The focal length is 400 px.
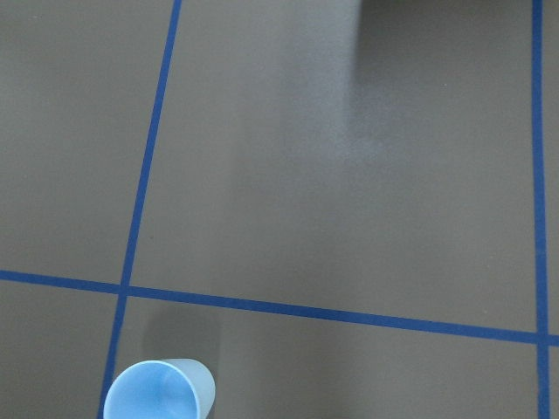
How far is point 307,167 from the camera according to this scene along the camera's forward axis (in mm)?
421

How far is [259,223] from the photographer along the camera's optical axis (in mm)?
415

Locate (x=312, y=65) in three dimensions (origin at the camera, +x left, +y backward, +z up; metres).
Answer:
(-0.036, -0.445, 0.157)

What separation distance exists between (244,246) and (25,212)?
0.25 meters

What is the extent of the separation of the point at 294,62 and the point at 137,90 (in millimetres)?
183

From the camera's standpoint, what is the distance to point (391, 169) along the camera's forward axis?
410mm

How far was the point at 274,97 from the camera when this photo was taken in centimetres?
44.3

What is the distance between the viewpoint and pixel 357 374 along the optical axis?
0.37 meters

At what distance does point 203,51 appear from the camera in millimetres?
465

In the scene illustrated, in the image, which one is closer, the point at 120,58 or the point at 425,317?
the point at 425,317

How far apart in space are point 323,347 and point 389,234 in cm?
12.7

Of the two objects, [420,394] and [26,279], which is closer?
[420,394]

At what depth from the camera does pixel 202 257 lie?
0.41 metres

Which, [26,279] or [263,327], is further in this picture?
[26,279]

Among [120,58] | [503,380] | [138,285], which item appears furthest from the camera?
[120,58]

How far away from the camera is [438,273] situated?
38.3cm

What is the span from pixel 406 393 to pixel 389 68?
32.6cm

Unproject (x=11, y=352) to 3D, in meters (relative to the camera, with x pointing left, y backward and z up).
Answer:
(0.279, -0.418, -0.150)

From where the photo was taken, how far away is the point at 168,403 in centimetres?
38.7

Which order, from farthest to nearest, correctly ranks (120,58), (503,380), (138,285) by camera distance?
(120,58), (138,285), (503,380)

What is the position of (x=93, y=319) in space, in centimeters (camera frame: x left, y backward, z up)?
(19.1, -41.4, -11.5)

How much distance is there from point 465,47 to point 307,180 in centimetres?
22.1

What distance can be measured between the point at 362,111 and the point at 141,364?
31.9cm
